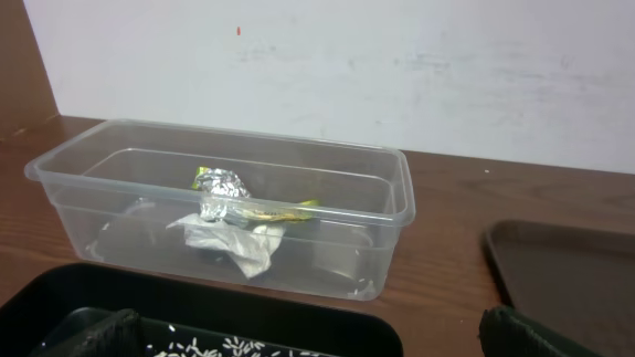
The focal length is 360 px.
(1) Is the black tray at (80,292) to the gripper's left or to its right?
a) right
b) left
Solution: b)
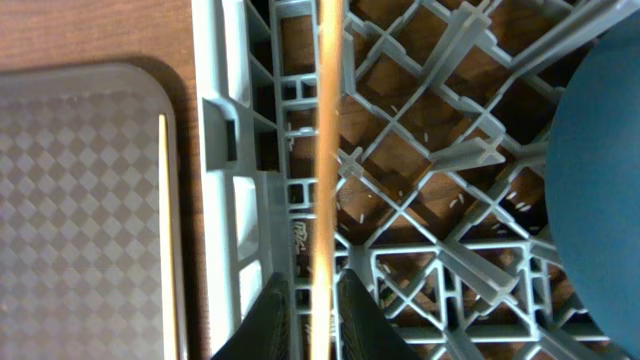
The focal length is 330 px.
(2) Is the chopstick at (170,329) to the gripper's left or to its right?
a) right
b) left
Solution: b)
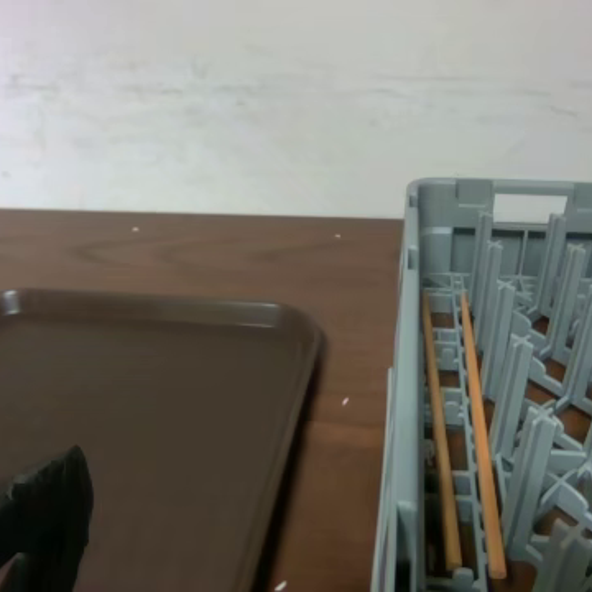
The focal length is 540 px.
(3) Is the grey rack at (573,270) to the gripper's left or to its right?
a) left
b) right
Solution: b)
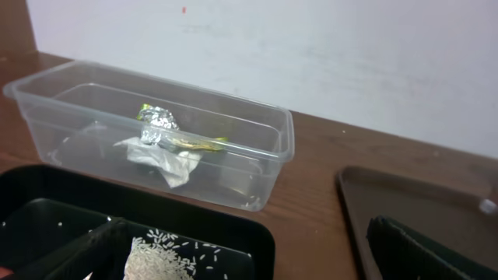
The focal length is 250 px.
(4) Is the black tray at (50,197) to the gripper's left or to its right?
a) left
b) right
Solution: a)
